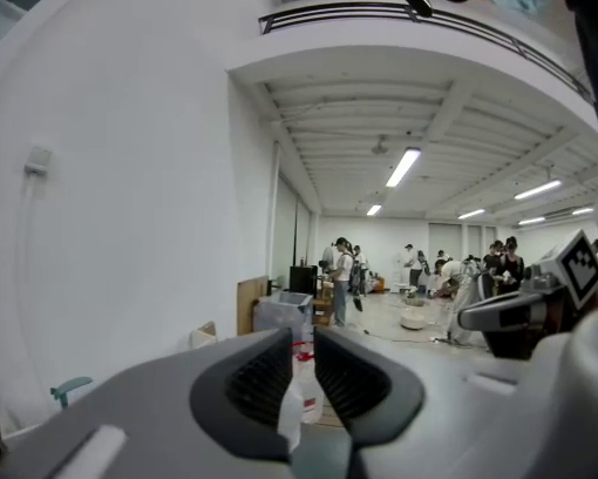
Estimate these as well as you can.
> How far from the camera would you say the surface at (369, 108) is? Report lengths in metres.
1.68 m
> How far is the surface at (310, 120) from where the picture was taken? Report lengths in metres.
2.02 m
> please estimate depth for the surface at (328, 173)
Report lengths in metres.
3.52 m
> Length of the straight line joining the surface at (369, 108) and the surface at (379, 136)? Report lengths in metres.
0.57 m
> What depth would a depth sensor at the camera report for the surface at (376, 249)? Report lengths in metres.
5.38 m
> For my depth test, please say which of the surface at (379, 136) and the surface at (297, 244) is the farther object.
the surface at (297, 244)
